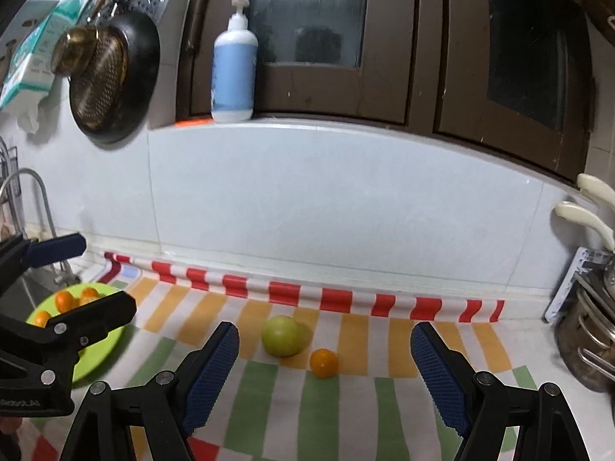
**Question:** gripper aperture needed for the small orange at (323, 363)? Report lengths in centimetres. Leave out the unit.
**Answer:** 3.2

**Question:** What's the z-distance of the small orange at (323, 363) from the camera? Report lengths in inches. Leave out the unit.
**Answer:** 10.3

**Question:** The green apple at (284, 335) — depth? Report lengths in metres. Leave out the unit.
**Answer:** 0.278

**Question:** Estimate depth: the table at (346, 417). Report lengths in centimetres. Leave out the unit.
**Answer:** 22.6

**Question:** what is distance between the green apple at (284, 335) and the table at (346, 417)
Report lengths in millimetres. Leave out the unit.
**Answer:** 113

